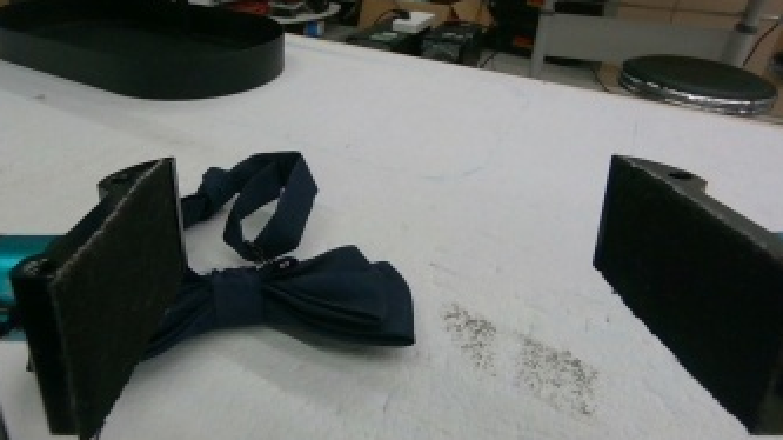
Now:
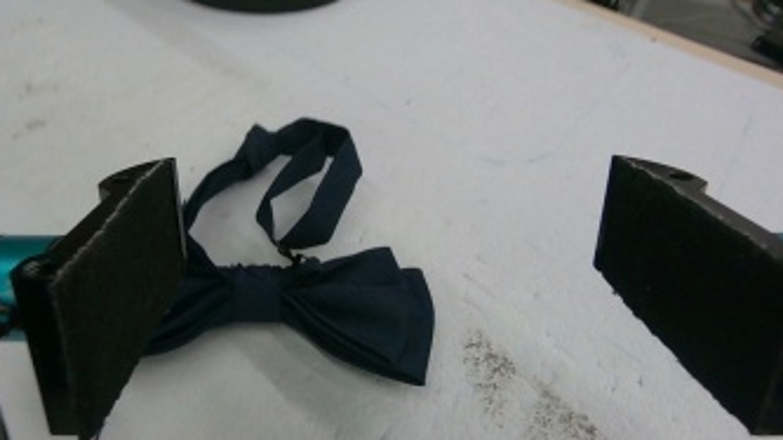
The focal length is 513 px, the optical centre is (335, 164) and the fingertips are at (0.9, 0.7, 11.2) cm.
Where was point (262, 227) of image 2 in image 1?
[230, 245]
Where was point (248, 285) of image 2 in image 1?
[227, 284]
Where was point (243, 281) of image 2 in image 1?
[222, 281]
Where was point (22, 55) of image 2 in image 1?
out of view
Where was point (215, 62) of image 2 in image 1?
[159, 136]
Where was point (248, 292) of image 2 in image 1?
[228, 291]
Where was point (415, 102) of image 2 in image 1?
[353, 145]
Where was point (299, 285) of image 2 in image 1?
[279, 277]
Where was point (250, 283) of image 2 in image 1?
[229, 282]
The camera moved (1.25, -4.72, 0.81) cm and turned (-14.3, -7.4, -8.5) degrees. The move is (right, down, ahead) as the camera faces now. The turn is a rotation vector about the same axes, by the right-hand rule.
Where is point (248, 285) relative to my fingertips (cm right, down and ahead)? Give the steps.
Same point in image 1: (227, 284)
Lens distortion: small
With the camera's turn undone = (227, 284) rotated by (14.3, 7.4, 8.5) degrees = (290, 141)
Parallax in y = 141 − 285 = -144 px
Pixels from centre = 141 − 164 = -23 px
Depth = (focal length × move down − pixels from centre × move ahead) / parallax = (513 × (-4.72) − (-23) × 0.81) / (-144) = (-2421.36 − (-18.63)) / (-144) = -2402.73 / (-144) = 16.7 cm
Right of the camera = (x − centre x) × depth / focal length = (248 − 335) × 16.7 / 513 = -2.8 cm
Down from the camera = (y − centre y) × depth / focal length = (285 − 164) × 16.7 / 513 = 3.9 cm
Offset = (right, down, depth) − fingertips = (-2.8, 3.9, 16.7) − (0.9, 0.7, 11.2) = (-3.7, 3.2, 5.5) cm
Would closing now pinch that exact spot? no
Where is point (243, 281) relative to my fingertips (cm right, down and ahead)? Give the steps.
Same point in image 1: (222, 281)
Lens distortion: small
With the camera's turn undone = (222, 281) rotated by (14.3, 7.4, 8.5) degrees = (286, 138)
Parallax in y = 138 − 281 = -143 px
Pixels from centre = 138 − 164 = -26 px
Depth = (focal length × move down − pixels from centre × move ahead) / parallax = (513 × (-4.72) − (-26) × 0.81) / (-143) = (-2421.36 − (-21.06)) / (-143) = -2400.3 / (-143) = 16.8 cm
Right of the camera = (x − centre x) × depth / focal length = (243 − 335) × 16.8 / 513 = -3.0 cm
Down from the camera = (y − centre y) × depth / focal length = (281 − 164) × 16.8 / 513 = 3.8 cm
Offset = (right, down, depth) − fingertips = (-3.0, 3.8, 16.8) − (0.9, 0.7, 11.2) = (-3.9, 3.1, 5.6) cm
Would closing now pinch that exact spot? no
